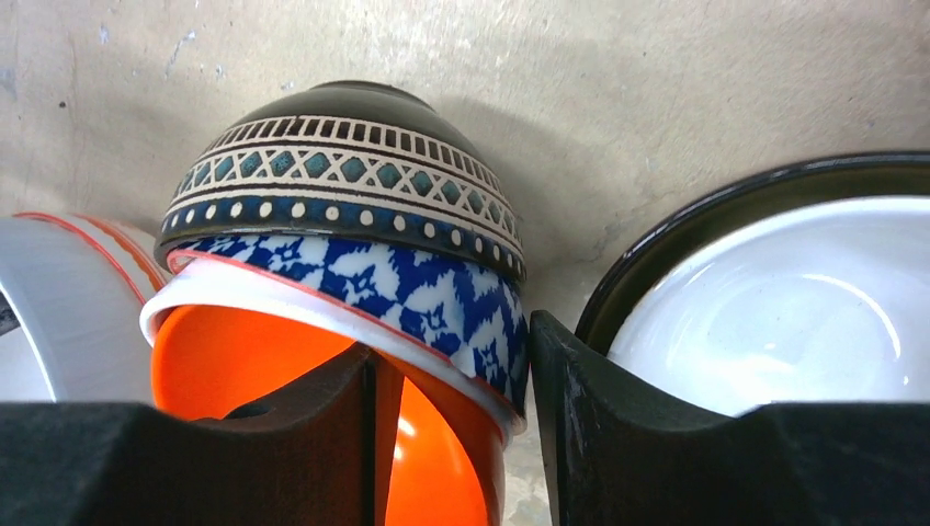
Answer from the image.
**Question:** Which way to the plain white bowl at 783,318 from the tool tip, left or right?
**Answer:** right

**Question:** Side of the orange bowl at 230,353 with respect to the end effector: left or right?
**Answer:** left

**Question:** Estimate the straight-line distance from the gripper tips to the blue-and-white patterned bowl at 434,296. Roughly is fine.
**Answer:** roughly 0.05 m

